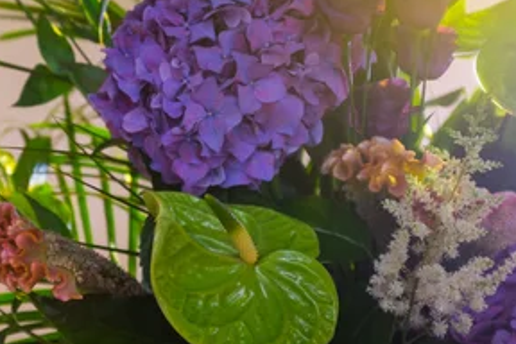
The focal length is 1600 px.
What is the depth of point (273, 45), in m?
1.093
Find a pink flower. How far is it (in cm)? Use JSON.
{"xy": [8, 249], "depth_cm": 105.0}
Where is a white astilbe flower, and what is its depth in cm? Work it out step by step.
Location: (439, 246)
Edges: (423, 328), (464, 135)
Size in pixels = √((464 − 423)² + (328 − 135)²) = 197 px
Real size ≈ 12.5 cm
Distance = focal length × real size / size in pixels = 1600 × 12.5 / 197 = 101.5 cm
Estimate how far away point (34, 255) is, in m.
1.059
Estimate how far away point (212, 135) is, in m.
1.096
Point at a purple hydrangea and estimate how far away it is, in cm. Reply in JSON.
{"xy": [224, 65], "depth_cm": 110.0}
